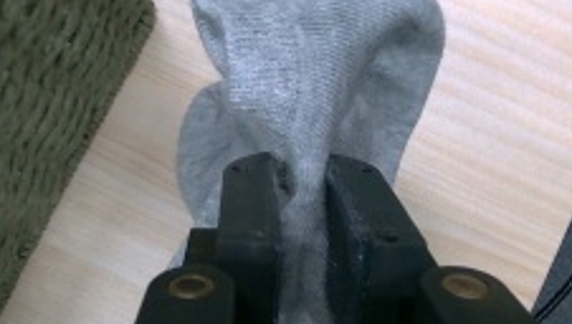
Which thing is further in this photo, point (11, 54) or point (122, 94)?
point (122, 94)

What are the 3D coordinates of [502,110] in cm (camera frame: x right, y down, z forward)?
(8.7, -2.1, 22.8)

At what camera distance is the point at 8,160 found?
0.156 metres

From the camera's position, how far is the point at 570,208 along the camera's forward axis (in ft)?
0.744

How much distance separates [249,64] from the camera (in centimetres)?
8.9

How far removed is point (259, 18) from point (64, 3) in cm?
8.1

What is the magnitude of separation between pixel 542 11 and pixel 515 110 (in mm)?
42

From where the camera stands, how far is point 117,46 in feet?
0.647

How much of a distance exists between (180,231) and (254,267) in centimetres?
15.2

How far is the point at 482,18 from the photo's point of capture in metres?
0.229

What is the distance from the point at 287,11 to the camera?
9.1cm

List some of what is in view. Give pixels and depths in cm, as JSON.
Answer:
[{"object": "grey sock", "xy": [322, 64], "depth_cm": 9.0}]

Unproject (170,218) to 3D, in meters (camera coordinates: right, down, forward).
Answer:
(-0.047, 0.023, 0.221)

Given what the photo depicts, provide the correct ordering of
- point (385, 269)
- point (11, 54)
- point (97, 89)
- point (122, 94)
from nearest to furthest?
point (385, 269) < point (11, 54) < point (97, 89) < point (122, 94)

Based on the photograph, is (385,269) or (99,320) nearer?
(385,269)

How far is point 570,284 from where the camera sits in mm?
941

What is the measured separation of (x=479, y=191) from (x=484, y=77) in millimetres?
46

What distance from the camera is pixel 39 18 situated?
0.136 meters
